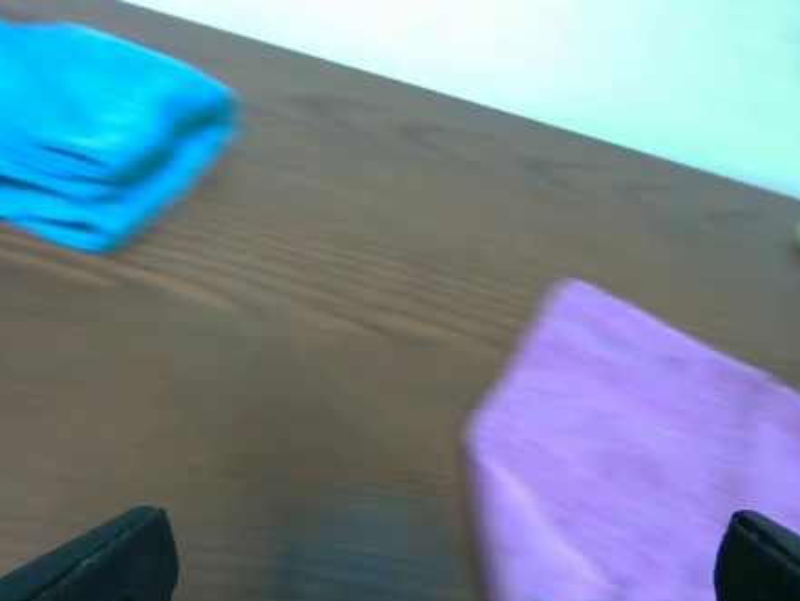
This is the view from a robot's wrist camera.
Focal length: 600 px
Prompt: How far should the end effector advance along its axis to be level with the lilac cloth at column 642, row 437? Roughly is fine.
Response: 0.20 m

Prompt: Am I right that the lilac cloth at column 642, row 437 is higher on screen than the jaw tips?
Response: Yes

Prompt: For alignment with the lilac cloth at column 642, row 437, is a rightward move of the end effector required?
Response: Yes

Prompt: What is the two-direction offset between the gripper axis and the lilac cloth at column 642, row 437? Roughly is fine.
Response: Right by 0.11 m, then down by 0.13 m

